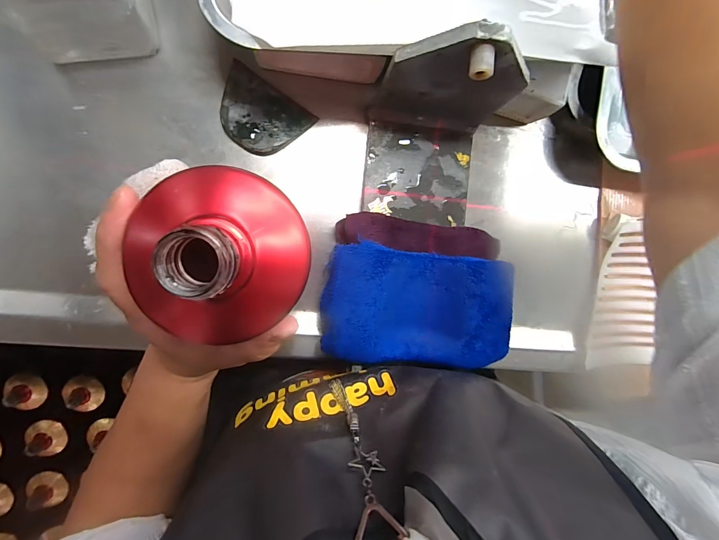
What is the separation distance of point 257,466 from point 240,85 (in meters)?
0.293

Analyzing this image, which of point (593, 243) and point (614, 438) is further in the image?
point (593, 243)

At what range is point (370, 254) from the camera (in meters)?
0.281

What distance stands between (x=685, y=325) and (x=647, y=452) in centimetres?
6.8

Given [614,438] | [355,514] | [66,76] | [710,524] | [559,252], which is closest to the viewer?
[710,524]

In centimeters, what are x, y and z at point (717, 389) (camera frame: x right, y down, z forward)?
(16.5, 5.5, 16.7)

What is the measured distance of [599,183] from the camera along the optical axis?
370 mm

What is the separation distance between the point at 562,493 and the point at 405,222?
21.2cm

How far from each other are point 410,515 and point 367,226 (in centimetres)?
19.9

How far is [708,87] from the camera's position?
201 mm

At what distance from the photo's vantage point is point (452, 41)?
21.6cm

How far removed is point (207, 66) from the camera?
0.992 feet

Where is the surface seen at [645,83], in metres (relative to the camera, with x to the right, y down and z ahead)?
(0.184, -0.120, 0.230)

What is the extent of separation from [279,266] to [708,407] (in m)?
0.209

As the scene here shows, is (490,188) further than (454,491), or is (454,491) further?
(490,188)

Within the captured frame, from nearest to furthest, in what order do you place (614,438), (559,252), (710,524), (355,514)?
1. (710,524)
2. (355,514)
3. (614,438)
4. (559,252)

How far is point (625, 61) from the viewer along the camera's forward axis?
0.788 feet

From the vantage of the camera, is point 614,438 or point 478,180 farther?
point 478,180

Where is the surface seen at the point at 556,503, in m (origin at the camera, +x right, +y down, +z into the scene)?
(0.092, 0.109, 0.168)

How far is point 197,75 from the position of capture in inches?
11.83

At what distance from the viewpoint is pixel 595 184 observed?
373mm

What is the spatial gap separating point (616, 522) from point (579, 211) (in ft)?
1.005

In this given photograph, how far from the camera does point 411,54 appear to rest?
0.233m
